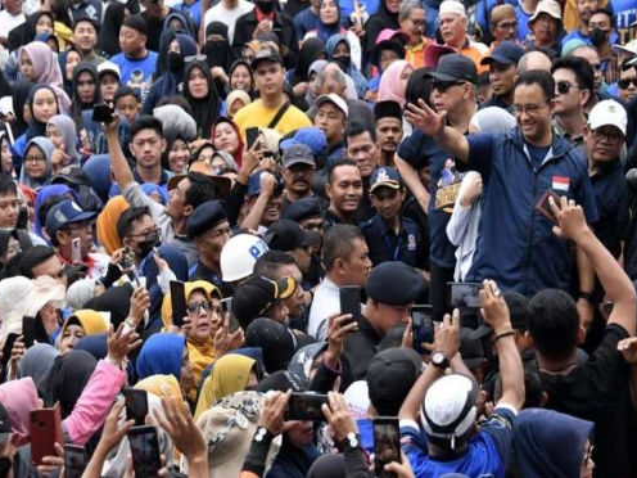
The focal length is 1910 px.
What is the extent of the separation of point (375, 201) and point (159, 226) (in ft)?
5.99

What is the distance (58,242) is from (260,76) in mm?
2790

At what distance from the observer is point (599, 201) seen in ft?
33.5

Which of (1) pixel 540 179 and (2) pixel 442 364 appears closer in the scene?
(2) pixel 442 364

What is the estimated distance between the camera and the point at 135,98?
1655 centimetres

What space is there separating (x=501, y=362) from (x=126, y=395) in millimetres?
1526

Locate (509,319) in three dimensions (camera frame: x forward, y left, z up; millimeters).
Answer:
(7869, -787, -331)

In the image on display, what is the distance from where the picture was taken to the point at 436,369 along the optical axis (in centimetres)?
741

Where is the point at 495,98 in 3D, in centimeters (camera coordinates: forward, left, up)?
(1300, -120, 96)

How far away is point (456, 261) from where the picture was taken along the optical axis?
10517 millimetres

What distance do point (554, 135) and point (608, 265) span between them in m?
1.57

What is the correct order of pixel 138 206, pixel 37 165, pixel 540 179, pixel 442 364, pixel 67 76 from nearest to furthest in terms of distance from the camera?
pixel 442 364
pixel 540 179
pixel 138 206
pixel 37 165
pixel 67 76

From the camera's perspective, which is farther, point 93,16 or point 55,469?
point 93,16

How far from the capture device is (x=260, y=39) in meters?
17.8

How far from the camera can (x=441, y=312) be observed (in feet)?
35.0

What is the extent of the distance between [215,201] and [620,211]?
9.76 ft

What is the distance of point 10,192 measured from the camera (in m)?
13.4

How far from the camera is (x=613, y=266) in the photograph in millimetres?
8224

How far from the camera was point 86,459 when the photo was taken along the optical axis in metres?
7.50

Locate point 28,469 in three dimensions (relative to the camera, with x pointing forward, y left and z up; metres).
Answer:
(7.81, 1.18, -0.94)

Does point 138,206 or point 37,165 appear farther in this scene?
point 37,165

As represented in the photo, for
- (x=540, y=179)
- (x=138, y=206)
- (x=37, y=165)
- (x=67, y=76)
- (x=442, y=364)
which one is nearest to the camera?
(x=442, y=364)

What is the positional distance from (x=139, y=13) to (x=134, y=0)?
0.64 metres
